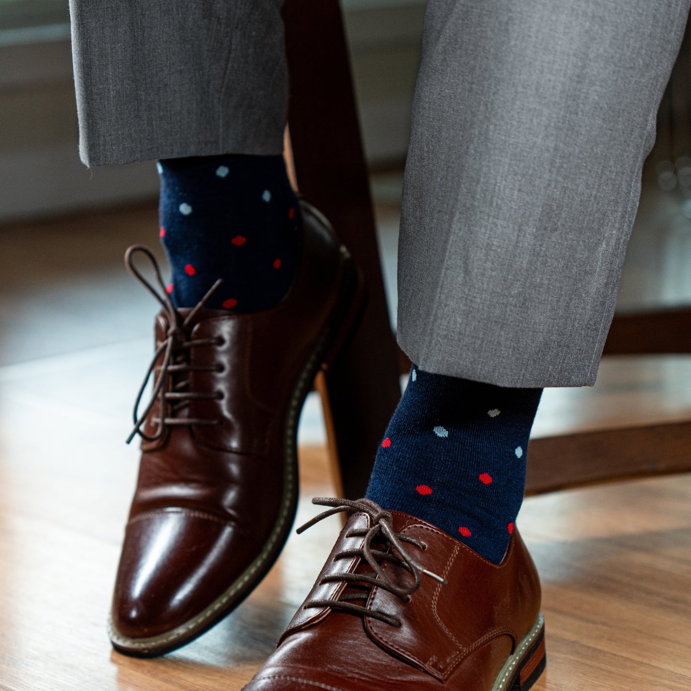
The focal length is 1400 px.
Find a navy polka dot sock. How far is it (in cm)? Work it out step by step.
Location: (458, 457)
Opposite edges: (448, 377), (470, 547)
Size in pixels = sqrt((470 - 448)**2 + (547 - 377)**2) = 171 px
Actual size ~ 8.6 cm
Depth = focal length * actual size / size in pixels = 1400 * 8.6 / 171 = 70.4 cm
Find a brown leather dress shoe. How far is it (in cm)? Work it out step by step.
Location: (223, 449)
Opposite edges: (144, 653), (313, 211)
Size in pixels = sqrt((313 - 144)**2 + (653 - 211)**2) = 473 px
Actual size ~ 27.3 cm
Depth = focal length * actual size / size in pixels = 1400 * 27.3 / 473 = 80.8 cm
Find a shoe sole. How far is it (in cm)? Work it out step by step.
Location: (291, 484)
Opposite edges: (163, 653), (360, 277)
Size in pixels = sqrt((360 - 163)**2 + (653 - 277)**2) = 424 px
Actual size ~ 24.9 cm
Depth = focal length * actual size / size in pixels = 1400 * 24.9 / 424 = 82.2 cm
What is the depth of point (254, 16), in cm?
79.9
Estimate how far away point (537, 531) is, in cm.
91.3
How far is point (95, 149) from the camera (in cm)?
74.0
